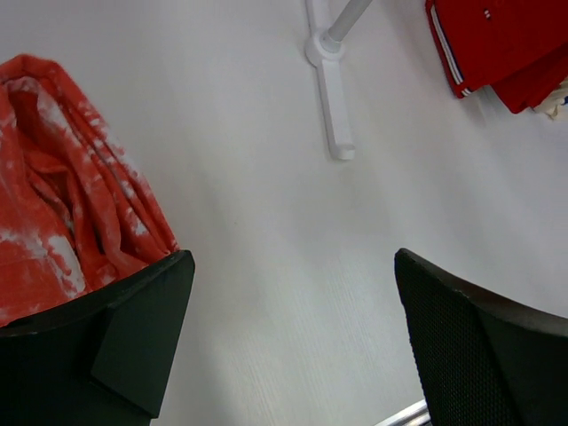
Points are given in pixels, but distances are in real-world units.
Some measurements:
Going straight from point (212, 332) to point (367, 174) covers 30.8cm.
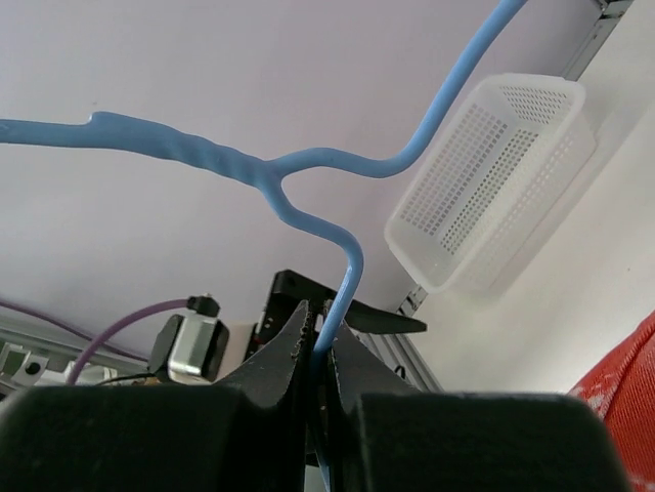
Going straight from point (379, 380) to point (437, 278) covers 60.4cm.
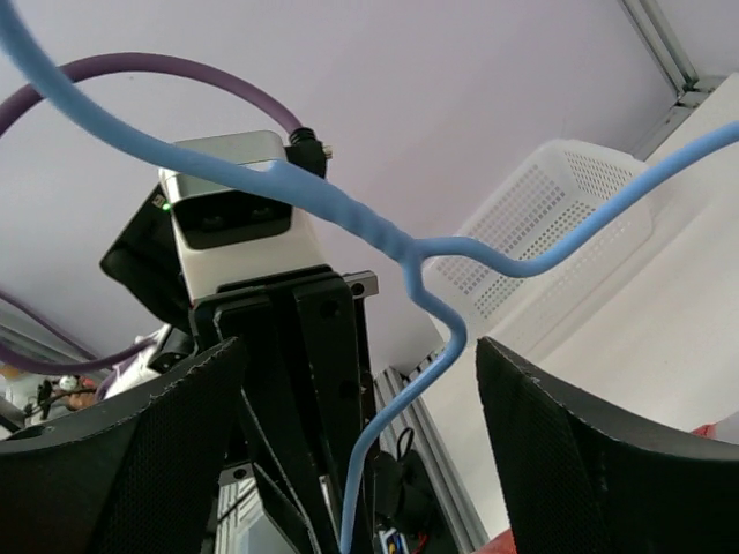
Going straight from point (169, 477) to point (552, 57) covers 80.5cm.
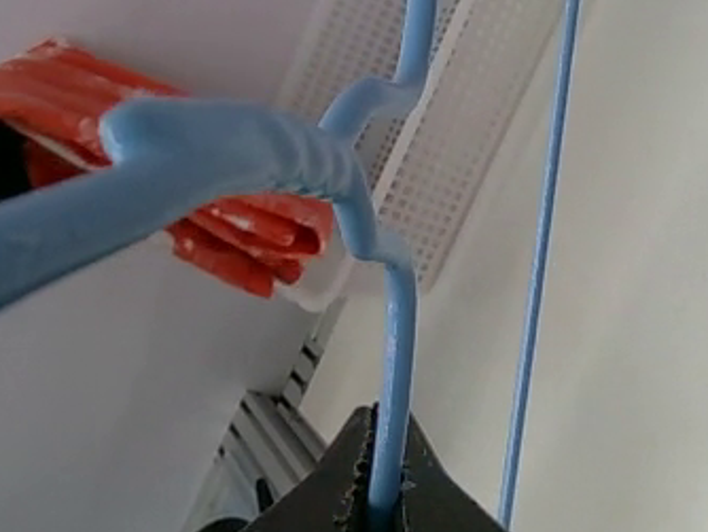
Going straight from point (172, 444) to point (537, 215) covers 49.8cm.
